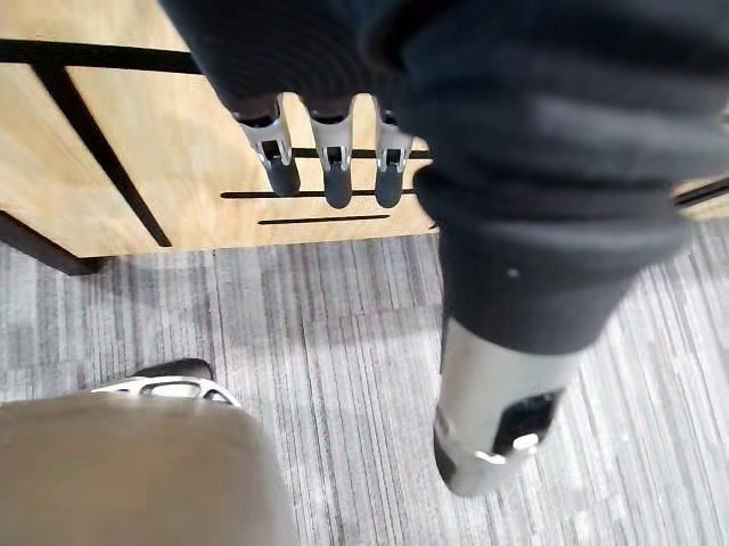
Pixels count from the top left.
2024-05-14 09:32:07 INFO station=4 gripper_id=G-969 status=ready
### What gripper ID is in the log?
The gripper ID in the log is G-969.

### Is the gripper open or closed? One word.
Open

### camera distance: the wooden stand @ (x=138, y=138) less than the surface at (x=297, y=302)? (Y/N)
Y

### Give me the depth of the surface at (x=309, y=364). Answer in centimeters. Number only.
62.9

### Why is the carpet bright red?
It isn't; it's grey and streaked.

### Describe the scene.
A robotic hand with dark and silver parts hangs over a grey, streaked carpet. Behind it is a light wooden piece of furniture with black lines. A blurry brownish-grey rounded object fills the lower left corner.

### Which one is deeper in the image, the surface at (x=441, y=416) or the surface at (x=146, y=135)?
surface at (x=146, y=135)

